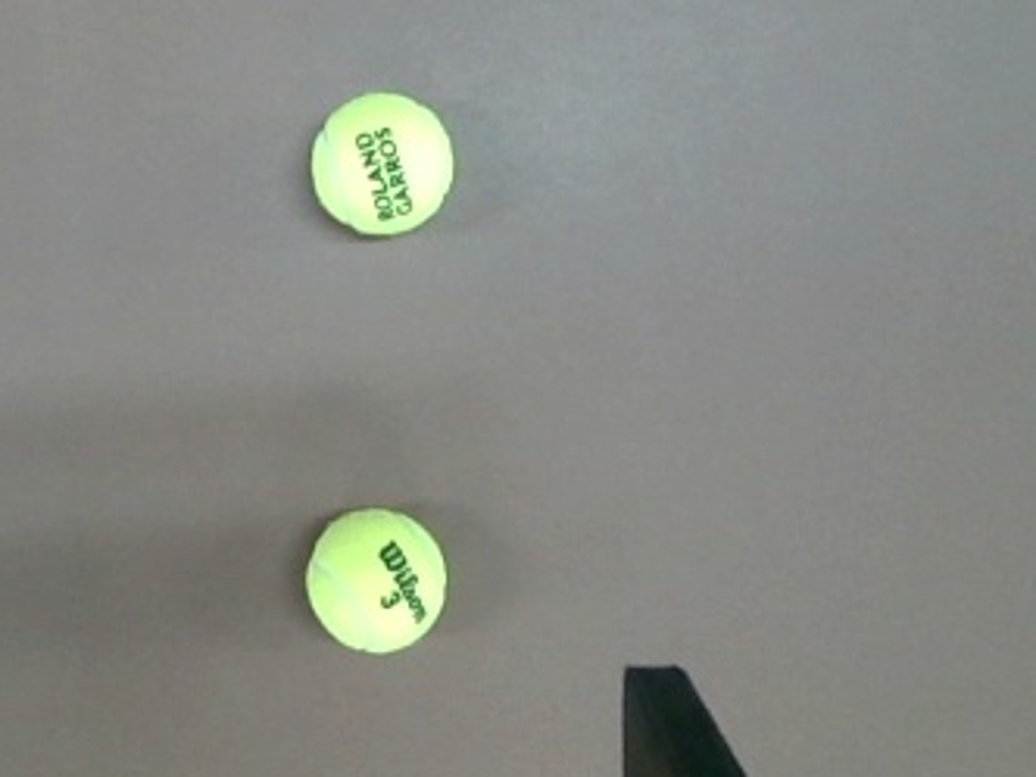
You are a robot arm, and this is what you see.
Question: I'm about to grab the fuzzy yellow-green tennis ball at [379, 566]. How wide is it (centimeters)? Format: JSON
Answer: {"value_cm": 6.5}

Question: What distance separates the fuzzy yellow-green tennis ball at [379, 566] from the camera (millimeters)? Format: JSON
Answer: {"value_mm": 564}

